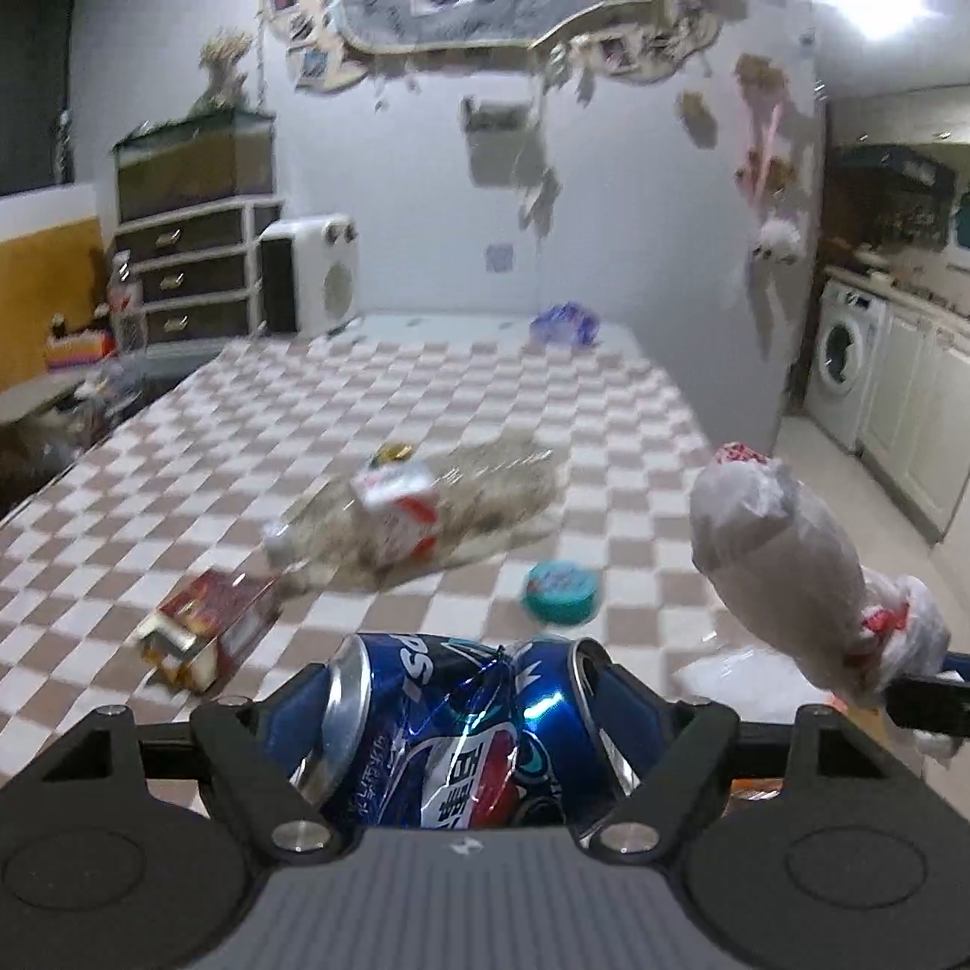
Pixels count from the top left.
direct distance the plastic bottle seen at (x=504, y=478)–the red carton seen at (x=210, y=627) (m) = 0.238
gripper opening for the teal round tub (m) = 0.050
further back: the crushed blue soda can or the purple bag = purple bag
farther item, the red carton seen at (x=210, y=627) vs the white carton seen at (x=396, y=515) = white carton
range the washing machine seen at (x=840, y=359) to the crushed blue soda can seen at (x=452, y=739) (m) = 3.241
